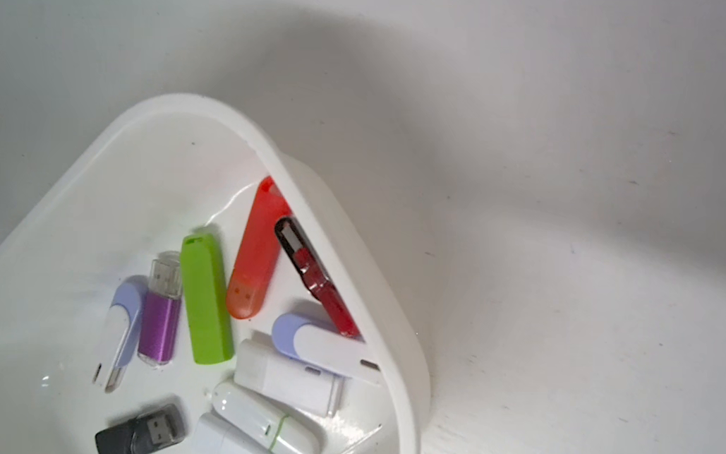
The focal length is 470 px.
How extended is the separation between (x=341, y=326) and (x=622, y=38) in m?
0.15

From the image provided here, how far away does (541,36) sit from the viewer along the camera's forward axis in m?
0.18

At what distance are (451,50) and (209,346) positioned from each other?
162 millimetres

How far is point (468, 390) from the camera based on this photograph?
19.0cm

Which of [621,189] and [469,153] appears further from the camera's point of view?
[469,153]

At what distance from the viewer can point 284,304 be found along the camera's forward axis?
22.1cm

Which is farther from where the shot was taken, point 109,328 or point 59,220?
point 109,328

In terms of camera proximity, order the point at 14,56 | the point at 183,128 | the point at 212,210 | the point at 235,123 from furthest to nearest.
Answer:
1. the point at 14,56
2. the point at 212,210
3. the point at 183,128
4. the point at 235,123

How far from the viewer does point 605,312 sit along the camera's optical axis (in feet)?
0.56

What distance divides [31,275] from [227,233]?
85 mm

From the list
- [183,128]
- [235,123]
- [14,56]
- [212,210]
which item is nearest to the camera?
[235,123]

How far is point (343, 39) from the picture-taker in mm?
214

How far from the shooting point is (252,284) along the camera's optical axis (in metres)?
0.22

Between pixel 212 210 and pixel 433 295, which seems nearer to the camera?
pixel 433 295

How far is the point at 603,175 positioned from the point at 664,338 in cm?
6.0

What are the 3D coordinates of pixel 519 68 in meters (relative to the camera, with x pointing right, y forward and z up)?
(0.061, 0.187, 0.056)

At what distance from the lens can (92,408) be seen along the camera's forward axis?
10.44 inches

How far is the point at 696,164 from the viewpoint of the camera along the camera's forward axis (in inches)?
6.47

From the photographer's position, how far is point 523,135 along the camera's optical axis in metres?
0.18

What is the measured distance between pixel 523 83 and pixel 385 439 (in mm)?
147

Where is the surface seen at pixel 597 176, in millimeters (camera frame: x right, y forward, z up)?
(88, 175, 17)

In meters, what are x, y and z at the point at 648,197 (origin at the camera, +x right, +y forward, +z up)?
(0.104, 0.169, 0.010)

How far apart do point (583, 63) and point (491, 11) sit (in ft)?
0.13
